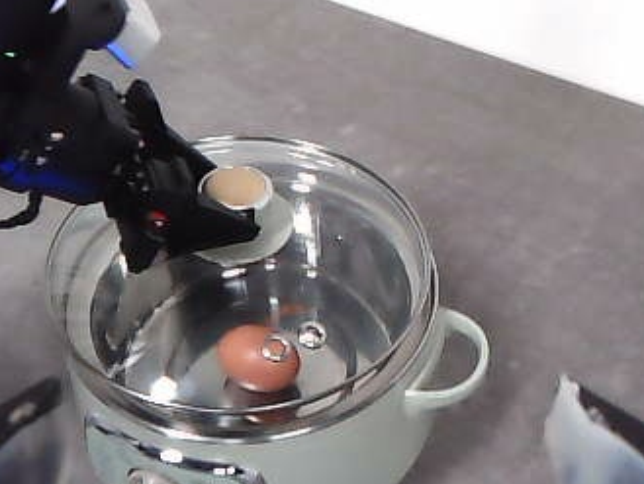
which side of the image does the egg at pixel [261, 355] need to move toward to line up with the gripper? right
Which direction on screen, down or up, brings the egg at pixel [261, 355] to the pot at pixel [314, 479]? down
